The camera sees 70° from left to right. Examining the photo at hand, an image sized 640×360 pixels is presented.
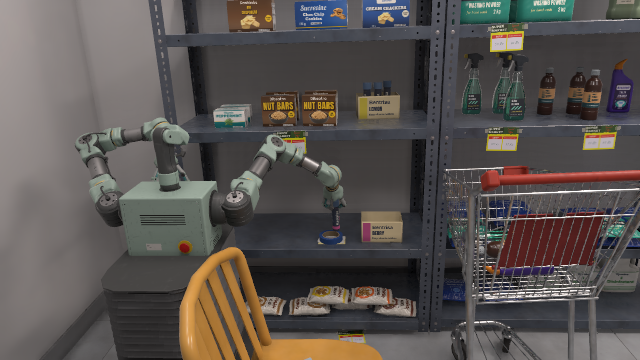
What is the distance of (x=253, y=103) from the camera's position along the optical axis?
2.368 m

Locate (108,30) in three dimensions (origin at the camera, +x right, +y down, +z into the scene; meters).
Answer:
(-1.065, -0.753, 2.294)

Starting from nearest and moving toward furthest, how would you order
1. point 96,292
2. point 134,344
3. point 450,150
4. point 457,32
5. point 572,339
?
point 134,344 → point 572,339 → point 457,32 → point 450,150 → point 96,292

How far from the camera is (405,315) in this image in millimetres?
2189

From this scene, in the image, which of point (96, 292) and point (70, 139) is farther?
point (96, 292)

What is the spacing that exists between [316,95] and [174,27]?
87.4 cm

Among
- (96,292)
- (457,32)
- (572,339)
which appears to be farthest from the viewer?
(96,292)

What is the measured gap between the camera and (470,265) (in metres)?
1.435

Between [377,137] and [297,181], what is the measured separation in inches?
27.74

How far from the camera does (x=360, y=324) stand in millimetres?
2195

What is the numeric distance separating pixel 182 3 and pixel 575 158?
211.2 centimetres

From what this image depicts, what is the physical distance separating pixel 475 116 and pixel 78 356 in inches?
84.71

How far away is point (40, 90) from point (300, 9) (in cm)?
119.4

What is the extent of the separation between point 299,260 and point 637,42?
2033 millimetres

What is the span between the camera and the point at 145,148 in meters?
2.485

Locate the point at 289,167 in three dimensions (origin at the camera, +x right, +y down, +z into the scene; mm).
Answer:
(-165, -68, 2469)

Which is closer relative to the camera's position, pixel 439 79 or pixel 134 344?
pixel 134 344

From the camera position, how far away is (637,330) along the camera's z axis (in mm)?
2174

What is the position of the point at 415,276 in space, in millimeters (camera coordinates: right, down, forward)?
(536, 542, 2557)

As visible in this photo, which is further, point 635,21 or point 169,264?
point 635,21

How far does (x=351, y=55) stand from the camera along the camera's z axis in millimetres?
2261

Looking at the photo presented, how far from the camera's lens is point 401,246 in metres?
2.106

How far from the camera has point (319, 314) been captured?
222.7 centimetres
